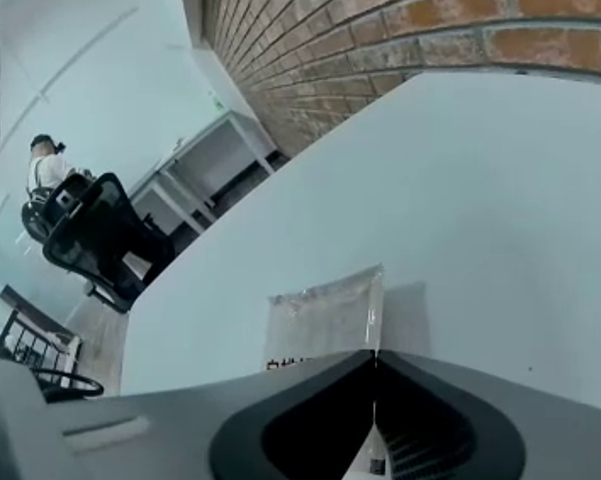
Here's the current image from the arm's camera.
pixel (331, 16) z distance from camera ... 46 cm
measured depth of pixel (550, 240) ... 9 cm
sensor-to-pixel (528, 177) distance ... 12 cm
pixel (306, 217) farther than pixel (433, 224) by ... 9 cm
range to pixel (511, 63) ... 20 cm
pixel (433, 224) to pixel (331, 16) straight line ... 58 cm
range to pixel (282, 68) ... 94 cm
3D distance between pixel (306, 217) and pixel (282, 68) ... 97 cm
